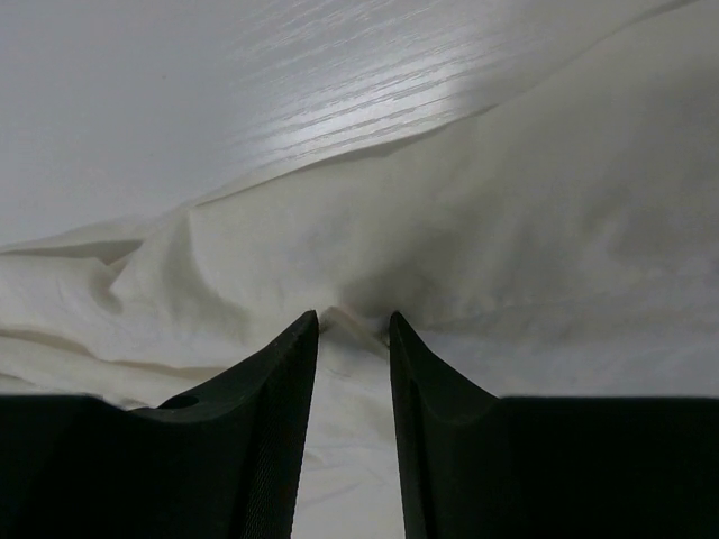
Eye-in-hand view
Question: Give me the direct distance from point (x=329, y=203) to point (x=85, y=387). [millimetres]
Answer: 197 mm.

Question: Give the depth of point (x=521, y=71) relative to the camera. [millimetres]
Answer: 114 mm.

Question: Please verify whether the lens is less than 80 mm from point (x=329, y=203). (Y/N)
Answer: N.

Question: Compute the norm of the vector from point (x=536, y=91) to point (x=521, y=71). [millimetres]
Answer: 8 mm.

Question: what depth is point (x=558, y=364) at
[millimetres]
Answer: 145 mm.

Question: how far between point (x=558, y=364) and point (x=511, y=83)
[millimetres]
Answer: 89 mm.

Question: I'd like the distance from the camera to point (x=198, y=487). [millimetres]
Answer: 57 mm.

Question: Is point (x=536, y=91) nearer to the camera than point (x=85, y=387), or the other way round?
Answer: Point (x=536, y=91).

